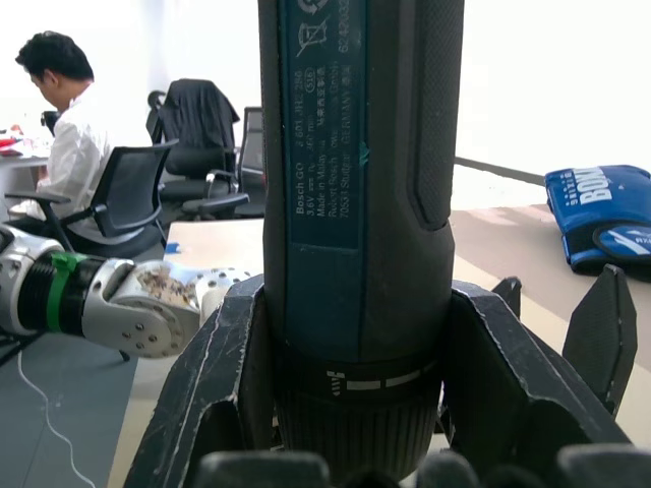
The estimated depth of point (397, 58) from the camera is 58 millimetres.
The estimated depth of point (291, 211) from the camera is 68 millimetres.
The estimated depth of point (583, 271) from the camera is 503 millimetres.
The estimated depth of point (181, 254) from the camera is 540 millimetres.
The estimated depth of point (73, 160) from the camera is 1336 millimetres.
